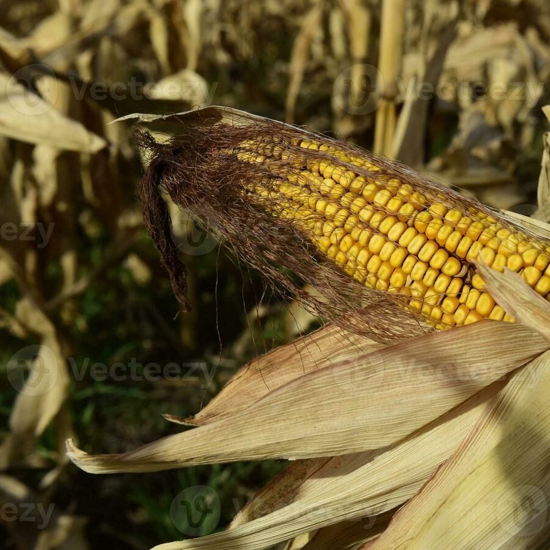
the dry corn leaf at [347, 411] measured length = 0.177m
the corn cob distance to camera = 0.345m
